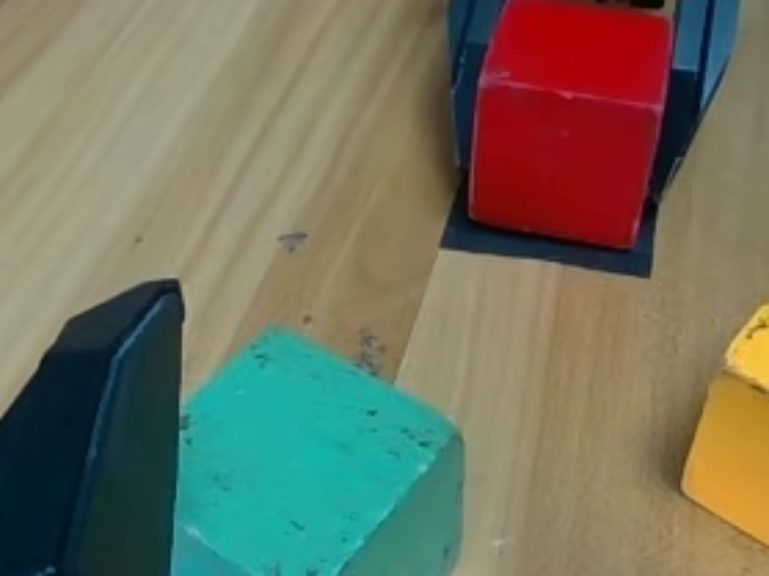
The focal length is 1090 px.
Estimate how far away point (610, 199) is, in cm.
24.3
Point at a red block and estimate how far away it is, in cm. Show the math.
Location: (571, 89)
Opposite edges: (547, 233), (589, 2)
Span in the image = √((589 − 547)² + (233 − 2)²) = 235 px
Physical span ≈ 5.4 cm
Distance = focal length × physical span / span in the image = 1090 × 5.4 / 235 = 25.0 cm
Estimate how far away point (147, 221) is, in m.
0.270
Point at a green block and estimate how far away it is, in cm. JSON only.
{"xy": [321, 480], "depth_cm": 16.5}
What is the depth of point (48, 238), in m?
0.267
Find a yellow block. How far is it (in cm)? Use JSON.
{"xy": [762, 467], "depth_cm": 18.6}
